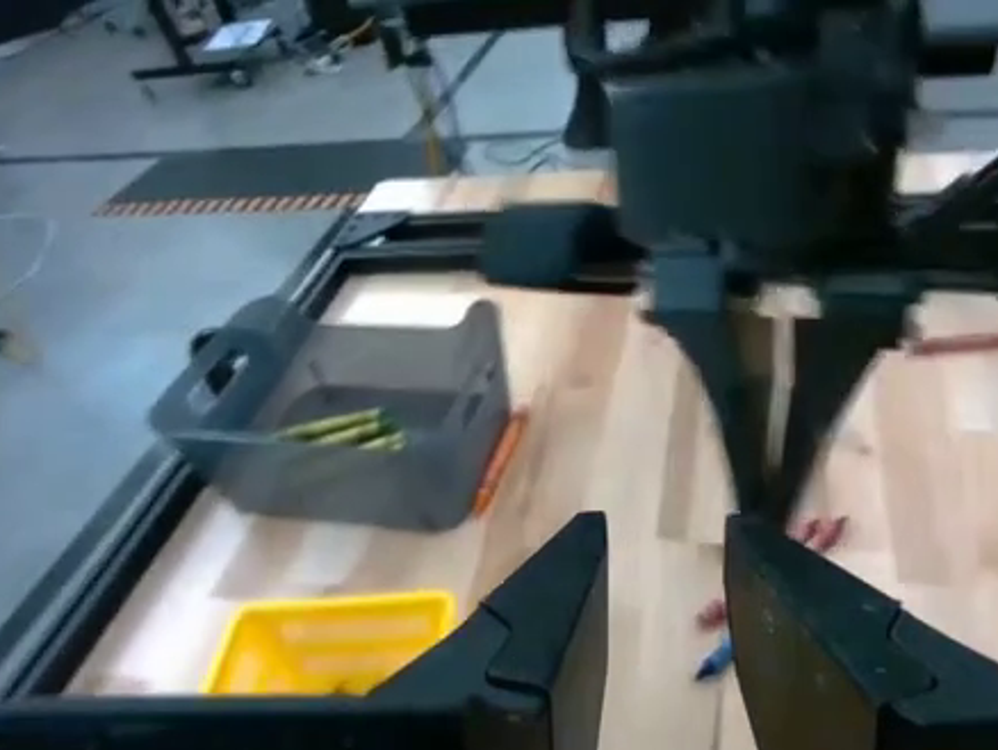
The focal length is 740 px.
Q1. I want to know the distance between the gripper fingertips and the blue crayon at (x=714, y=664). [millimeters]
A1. 276mm.

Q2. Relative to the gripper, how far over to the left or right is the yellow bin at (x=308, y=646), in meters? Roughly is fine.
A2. 0.16m to the left.

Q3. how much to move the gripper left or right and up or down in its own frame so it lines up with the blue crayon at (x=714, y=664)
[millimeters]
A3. 45mm to the right, 182mm down.

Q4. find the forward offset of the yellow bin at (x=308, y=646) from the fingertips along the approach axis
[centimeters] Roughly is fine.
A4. 21cm.

